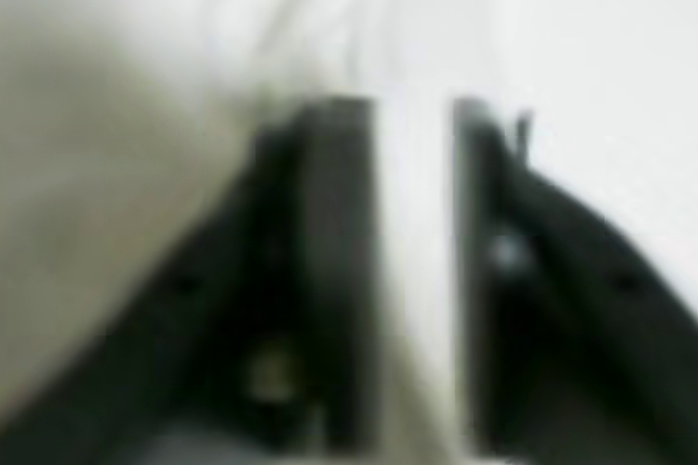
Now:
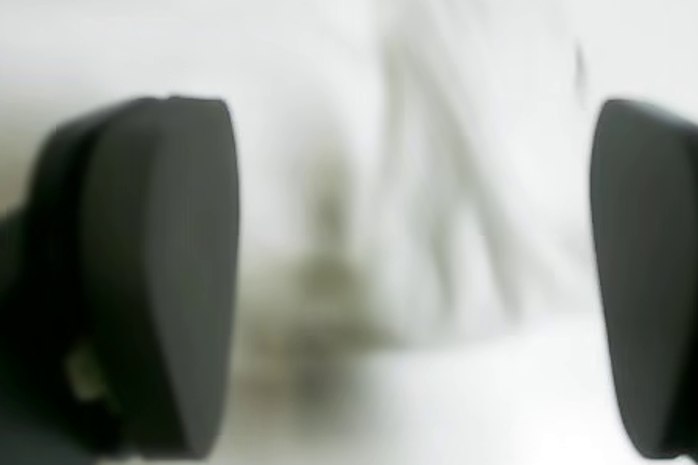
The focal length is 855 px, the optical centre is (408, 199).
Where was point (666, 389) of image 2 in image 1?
on the gripper
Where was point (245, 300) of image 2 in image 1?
hidden
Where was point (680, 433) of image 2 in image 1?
on the gripper
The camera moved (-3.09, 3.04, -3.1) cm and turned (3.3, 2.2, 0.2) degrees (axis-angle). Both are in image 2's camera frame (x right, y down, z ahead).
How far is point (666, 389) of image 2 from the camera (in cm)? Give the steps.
Match in image 1: it moves with the camera, so can't triangulate
Estimated depth ~ 8.7 cm
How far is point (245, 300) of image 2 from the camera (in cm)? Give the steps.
Match in image 1: hidden, so can't triangulate
Estimated depth ~ 21.3 cm
